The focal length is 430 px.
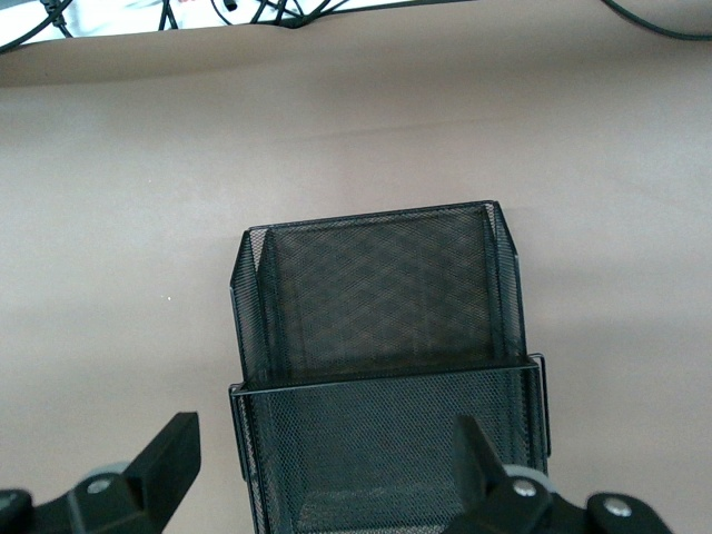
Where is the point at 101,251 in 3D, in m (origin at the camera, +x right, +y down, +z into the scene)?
(-0.304, -0.020, 0.506)

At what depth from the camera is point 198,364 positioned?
51.0 cm

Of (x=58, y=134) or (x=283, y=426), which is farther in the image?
(x=58, y=134)

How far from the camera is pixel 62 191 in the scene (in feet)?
1.647

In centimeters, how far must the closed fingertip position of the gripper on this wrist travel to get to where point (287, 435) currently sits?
31.6

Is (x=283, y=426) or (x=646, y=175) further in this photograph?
(x=646, y=175)

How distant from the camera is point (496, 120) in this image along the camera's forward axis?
0.464 meters

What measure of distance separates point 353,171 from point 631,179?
11.87 inches

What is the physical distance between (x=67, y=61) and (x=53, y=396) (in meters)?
0.399

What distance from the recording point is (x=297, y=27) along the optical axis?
1.539 ft

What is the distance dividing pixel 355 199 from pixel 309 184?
5.4 cm

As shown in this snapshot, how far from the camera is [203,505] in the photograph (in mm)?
526

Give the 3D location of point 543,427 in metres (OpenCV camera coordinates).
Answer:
(0.152, 0.131, 0.353)

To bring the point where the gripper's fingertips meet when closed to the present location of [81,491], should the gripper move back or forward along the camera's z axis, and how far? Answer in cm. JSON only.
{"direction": "back", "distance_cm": 6.2}

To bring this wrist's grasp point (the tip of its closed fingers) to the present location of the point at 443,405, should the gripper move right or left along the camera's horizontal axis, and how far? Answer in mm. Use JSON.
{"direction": "right", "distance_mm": 95}

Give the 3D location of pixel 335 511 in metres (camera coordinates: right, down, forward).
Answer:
(-0.025, 0.262, 0.462)

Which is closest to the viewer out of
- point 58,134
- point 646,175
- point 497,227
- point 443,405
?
point 497,227

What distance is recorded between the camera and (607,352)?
479 millimetres

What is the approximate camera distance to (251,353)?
1.295 ft

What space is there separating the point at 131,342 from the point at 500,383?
1.375ft

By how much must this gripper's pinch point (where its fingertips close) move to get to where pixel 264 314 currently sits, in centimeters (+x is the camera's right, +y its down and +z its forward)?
(-8.6, -1.3, 27.8)

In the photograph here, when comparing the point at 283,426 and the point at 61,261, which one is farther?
the point at 61,261

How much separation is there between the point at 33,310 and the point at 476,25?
0.610m

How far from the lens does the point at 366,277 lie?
0.485 meters

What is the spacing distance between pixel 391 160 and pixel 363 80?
92mm

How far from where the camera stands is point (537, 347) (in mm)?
484

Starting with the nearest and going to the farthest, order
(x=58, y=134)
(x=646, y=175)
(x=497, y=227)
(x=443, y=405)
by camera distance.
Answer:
(x=497, y=227), (x=443, y=405), (x=646, y=175), (x=58, y=134)
